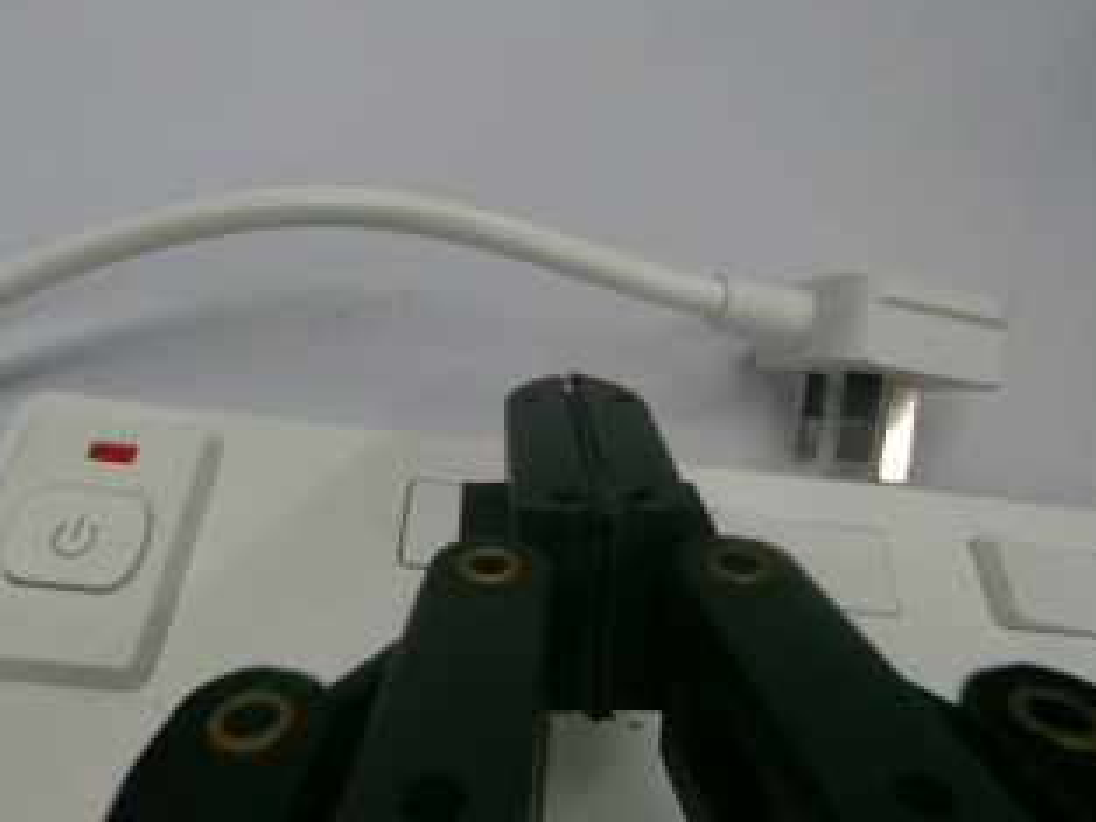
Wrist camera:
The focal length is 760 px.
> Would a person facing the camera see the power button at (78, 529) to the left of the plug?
No
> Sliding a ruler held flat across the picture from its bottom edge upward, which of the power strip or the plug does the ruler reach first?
The power strip
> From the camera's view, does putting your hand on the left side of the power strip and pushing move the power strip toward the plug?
Yes
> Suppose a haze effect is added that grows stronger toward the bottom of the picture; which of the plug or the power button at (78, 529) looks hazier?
The power button
